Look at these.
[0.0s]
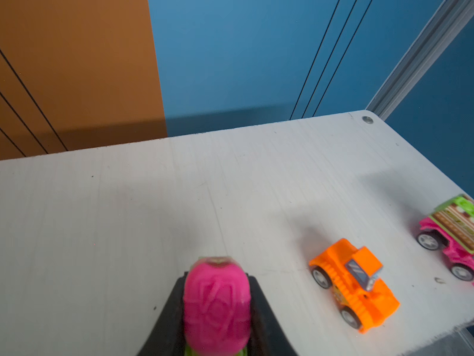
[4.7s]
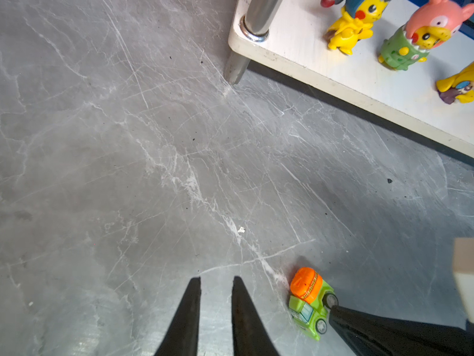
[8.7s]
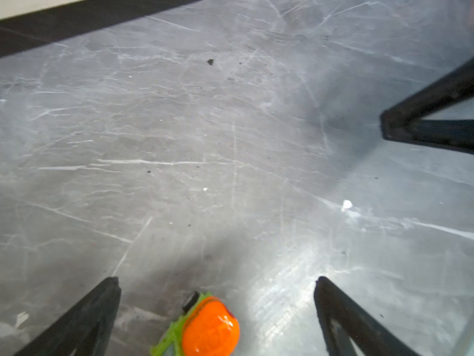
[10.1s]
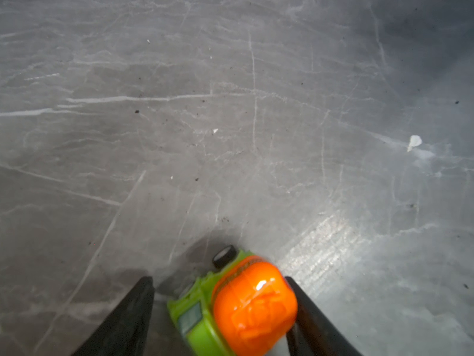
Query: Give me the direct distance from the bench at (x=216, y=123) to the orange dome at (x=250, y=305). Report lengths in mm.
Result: 88 mm
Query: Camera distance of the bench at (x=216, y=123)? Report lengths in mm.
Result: 119 mm
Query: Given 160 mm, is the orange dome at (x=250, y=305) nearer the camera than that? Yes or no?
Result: yes
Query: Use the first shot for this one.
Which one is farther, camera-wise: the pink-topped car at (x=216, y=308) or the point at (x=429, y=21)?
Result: the point at (x=429, y=21)
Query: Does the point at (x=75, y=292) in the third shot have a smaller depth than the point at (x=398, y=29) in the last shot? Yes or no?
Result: yes
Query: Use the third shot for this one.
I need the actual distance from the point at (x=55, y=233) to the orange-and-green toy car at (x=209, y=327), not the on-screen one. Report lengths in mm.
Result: 118 mm
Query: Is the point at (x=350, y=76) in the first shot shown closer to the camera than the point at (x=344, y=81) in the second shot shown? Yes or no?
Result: no
